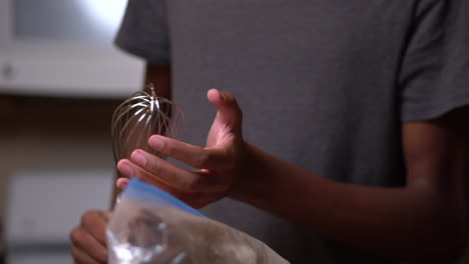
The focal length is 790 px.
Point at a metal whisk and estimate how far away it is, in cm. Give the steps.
Position in the image: (142, 122)
Opposite edges: (112, 144), (172, 102)
Size in the image = √((172 − 112)² + (144 − 102)²) = 73 px
Actual size ≈ 8.3 cm
Depth = focal length × actual size / size in the image = 790 × 8.3 / 73 = 89.8 cm
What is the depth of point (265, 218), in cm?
103.2
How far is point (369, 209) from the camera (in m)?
1.103
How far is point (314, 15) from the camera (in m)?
1.040
